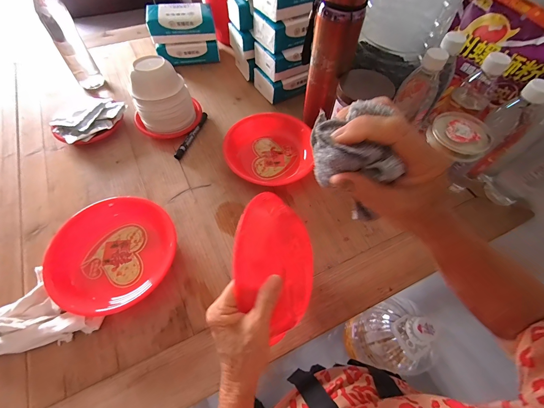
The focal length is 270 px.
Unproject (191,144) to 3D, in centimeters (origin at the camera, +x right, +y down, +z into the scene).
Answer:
(-17.4, -12.8, 58.9)

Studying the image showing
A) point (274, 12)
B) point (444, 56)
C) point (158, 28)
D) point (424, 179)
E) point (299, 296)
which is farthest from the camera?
point (158, 28)

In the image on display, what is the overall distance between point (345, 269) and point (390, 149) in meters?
0.311

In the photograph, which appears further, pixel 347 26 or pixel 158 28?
pixel 158 28

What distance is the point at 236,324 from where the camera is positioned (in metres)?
0.272

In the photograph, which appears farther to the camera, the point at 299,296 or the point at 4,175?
the point at 4,175

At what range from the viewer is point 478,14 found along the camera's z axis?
46.0 cm

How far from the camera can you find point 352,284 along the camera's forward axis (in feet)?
1.477

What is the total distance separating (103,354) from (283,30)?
2.078ft

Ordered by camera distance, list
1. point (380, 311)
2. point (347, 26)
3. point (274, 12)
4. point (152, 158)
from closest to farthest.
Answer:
point (347, 26) → point (274, 12) → point (152, 158) → point (380, 311)

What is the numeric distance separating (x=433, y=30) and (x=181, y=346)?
0.745 meters

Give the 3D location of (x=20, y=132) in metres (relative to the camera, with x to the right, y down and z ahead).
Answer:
(-0.559, -0.160, 0.604)

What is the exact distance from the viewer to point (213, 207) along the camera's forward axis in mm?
516

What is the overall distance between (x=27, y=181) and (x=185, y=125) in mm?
322

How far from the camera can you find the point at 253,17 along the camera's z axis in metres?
0.575

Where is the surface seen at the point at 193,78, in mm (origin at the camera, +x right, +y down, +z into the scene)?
(-205, -330, 712)

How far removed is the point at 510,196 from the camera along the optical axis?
0.539 m

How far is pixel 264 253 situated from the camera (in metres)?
0.302

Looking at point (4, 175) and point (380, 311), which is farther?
point (380, 311)

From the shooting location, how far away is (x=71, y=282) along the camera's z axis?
1.380 feet

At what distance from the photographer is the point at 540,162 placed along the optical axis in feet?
1.494

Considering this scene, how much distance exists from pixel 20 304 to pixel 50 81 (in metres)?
0.569

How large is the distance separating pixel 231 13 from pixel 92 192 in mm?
501
